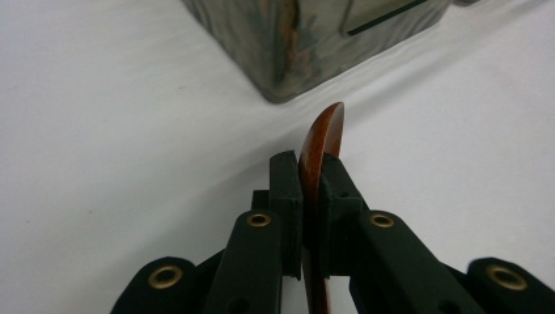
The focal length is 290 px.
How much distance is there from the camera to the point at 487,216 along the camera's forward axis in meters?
0.138

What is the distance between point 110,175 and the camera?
0.130 meters

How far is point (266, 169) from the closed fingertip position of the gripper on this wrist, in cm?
2.9

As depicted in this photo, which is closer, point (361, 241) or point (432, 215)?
point (361, 241)

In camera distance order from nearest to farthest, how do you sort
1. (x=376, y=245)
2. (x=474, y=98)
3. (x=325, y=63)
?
1. (x=376, y=245)
2. (x=325, y=63)
3. (x=474, y=98)

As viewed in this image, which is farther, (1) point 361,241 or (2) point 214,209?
(2) point 214,209

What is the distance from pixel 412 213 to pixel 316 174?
7.3cm

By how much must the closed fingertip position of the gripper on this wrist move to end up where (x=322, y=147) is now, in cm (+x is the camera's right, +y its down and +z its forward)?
(0.5, -1.1, -1.9)

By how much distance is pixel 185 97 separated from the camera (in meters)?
0.153

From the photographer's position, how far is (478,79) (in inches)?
7.12

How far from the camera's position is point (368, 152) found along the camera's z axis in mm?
148

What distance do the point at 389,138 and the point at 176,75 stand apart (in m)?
0.123

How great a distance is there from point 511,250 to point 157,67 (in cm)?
20.3

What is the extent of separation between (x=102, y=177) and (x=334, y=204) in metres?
0.109

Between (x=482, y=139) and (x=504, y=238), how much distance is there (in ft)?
0.183

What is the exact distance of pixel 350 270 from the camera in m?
0.077

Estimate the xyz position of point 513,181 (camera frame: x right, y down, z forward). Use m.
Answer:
(0.125, 0.013, 0.149)

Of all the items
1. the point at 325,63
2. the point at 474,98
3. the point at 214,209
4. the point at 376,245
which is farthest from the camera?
the point at 474,98

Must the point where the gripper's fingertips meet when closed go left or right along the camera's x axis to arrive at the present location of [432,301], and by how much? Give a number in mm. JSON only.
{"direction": "right", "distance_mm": 17}

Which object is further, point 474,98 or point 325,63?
point 474,98

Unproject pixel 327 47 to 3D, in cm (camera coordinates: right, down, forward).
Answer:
(2.4, -5.3, 13.8)

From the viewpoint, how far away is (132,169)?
132 mm

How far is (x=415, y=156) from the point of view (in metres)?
0.150

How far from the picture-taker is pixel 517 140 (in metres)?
0.161

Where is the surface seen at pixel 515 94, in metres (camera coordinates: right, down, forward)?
(0.149, -0.039, 0.177)

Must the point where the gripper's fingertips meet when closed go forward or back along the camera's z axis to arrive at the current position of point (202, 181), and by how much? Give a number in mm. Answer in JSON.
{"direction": "forward", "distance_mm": 19}

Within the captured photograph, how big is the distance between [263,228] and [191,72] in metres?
0.122
